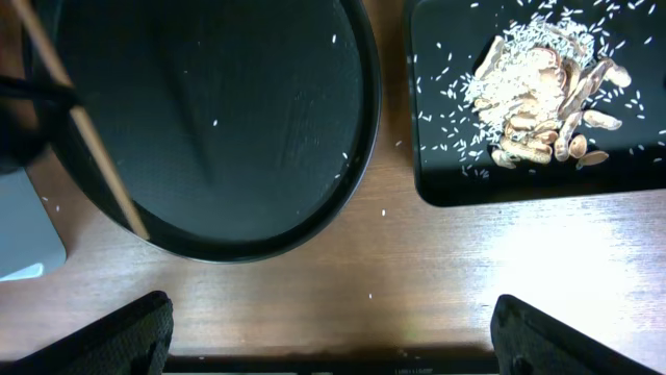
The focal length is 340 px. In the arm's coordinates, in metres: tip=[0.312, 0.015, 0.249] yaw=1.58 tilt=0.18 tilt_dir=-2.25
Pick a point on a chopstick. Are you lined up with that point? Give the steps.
Chopstick: pixel (28, 17)
Going straight down, the gripper lands at: (367, 146)
Gap right in the image ≈ -0.344 m
Gap up in the image ≈ 0.119 m
Image right, in the arm's axes = (cos(yaw), sin(yaw)) = (cos(1.58), sin(1.58)) = (-0.009, 1.000)
Image up, in the arm's axes = (-sin(yaw), cos(yaw)) = (-1.000, -0.009)
Move = gap right × image right + gap up × image up = -0.344 × (-0.009, 1.000) + 0.119 × (-1.000, -0.009) = (-0.116, -0.345) m
Goal = tip + move = (0.312, 0.015) + (-0.116, -0.345) = (0.196, -0.330) m
Distance to move = √((-0.116)² + (-0.345)²) = 0.364 m
Lined up (within 0.02 m)? 0.364 ≥ 0.02, so no
